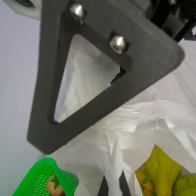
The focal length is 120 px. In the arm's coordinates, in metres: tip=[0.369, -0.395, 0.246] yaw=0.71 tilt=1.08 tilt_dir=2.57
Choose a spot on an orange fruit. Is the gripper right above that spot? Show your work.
Orange fruit: pixel (149, 185)
Going straight down, the gripper lands at: (155, 174)
Gap right in the picture ≈ -0.017 m
Gap up in the picture ≈ -0.015 m
Picture right, in the arm's axes = (cos(yaw), sin(yaw)) = (cos(0.71), sin(0.71)) = (0.758, 0.652)
Picture up, in the arm's axes = (-sin(yaw), cos(yaw)) = (-0.652, 0.758)
Move = gap right · picture right + gap up · picture up = -0.017 · (0.758, 0.652) + (-0.015) · (-0.652, 0.758) = (-0.003, -0.022) m
Goal = tip + move = (0.369, -0.395) + (-0.003, -0.022) = (0.366, -0.417) m
Distance to move = √((-0.003)² + (-0.022)²) = 0.022 m
Lined up (within 0.02 m)? 0.022 ≥ 0.02, so no
